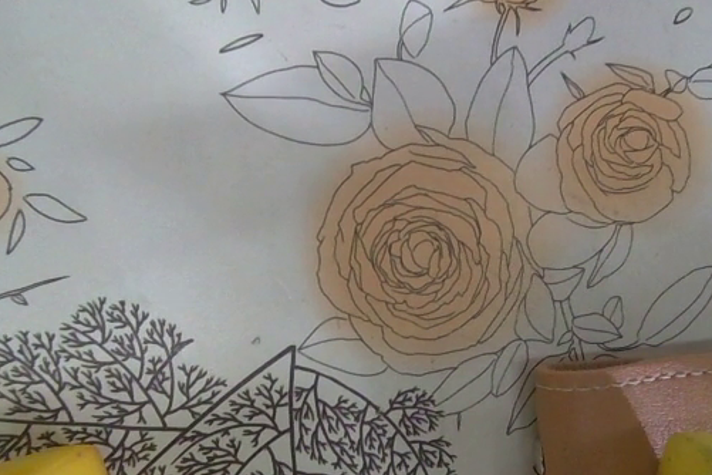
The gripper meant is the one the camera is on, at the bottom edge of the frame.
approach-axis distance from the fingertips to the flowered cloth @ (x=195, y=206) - 2.2 centimetres
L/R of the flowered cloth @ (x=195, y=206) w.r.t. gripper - left
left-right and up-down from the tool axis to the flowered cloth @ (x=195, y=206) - 3.3 centimetres to the left, then 3.9 centimetres up
